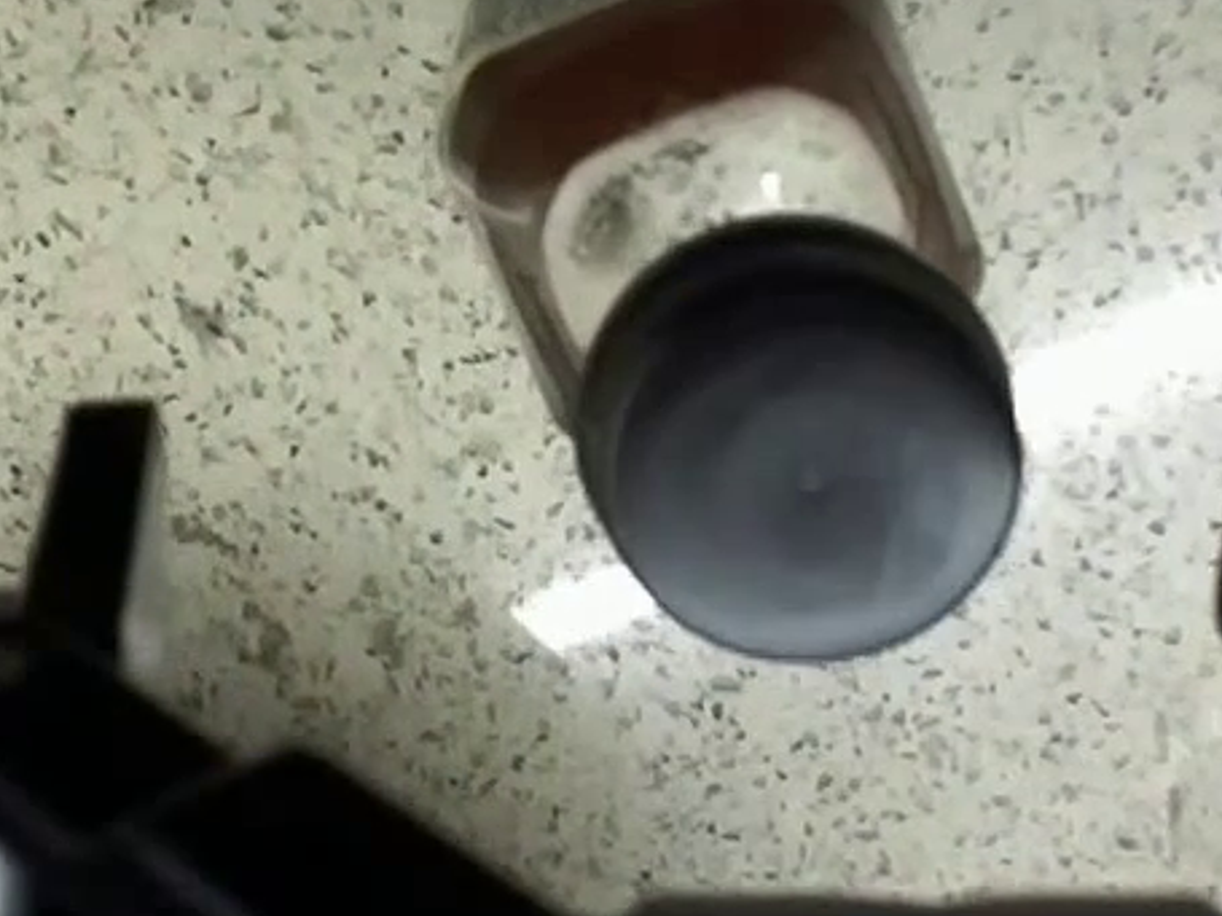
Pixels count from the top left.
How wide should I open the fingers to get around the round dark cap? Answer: The physical width of the round dark cap comes out to 3.9 centimeters.
